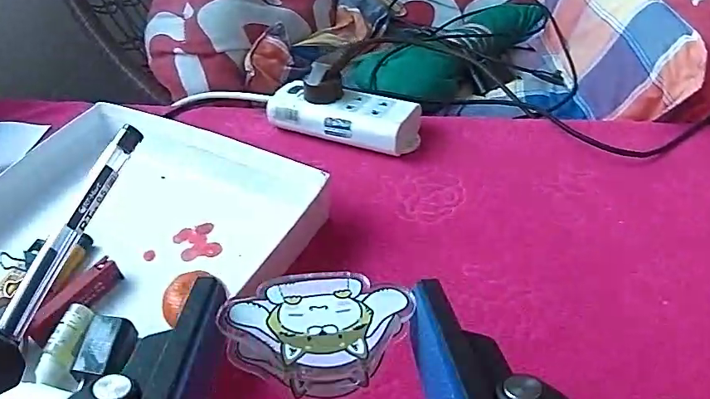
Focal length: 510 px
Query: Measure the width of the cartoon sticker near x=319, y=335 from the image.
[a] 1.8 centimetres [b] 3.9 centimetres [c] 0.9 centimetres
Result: b
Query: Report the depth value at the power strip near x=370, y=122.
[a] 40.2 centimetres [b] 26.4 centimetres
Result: a
